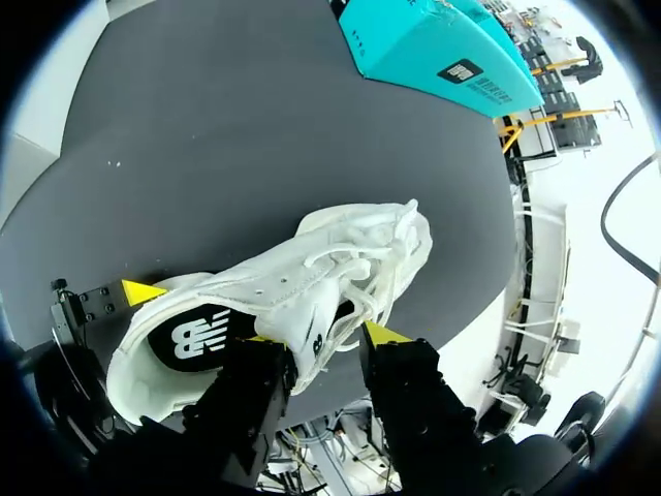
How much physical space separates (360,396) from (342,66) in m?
0.429

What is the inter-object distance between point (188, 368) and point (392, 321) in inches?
8.87

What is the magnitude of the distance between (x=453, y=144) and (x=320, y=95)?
22.4cm

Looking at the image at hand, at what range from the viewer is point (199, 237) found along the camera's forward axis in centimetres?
16.6

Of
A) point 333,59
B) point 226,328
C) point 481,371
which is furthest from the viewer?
point 481,371

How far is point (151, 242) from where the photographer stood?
0.147 meters

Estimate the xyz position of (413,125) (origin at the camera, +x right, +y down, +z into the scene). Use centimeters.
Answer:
(11.2, -15.9, 25.0)

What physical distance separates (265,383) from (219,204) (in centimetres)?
15.4

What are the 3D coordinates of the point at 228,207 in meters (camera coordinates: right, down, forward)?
(-0.089, -0.031, 0.175)

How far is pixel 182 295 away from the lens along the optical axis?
10.2 cm

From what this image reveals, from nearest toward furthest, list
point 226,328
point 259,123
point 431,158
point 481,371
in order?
point 226,328 → point 259,123 → point 431,158 → point 481,371

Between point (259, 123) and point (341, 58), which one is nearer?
point (259, 123)

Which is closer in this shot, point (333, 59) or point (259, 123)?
point (259, 123)

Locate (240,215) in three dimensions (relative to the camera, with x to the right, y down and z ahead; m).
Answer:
(-0.080, -0.024, 0.179)

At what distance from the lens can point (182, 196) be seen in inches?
6.20

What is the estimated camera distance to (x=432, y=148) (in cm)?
26.4

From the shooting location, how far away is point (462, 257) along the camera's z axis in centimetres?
29.6

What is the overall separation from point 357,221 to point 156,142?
0.202m

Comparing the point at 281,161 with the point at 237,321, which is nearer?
the point at 237,321

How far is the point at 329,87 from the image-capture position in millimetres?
204

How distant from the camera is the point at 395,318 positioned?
0.249 metres

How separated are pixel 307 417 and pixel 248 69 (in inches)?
16.40

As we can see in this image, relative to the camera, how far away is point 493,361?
1.981 m
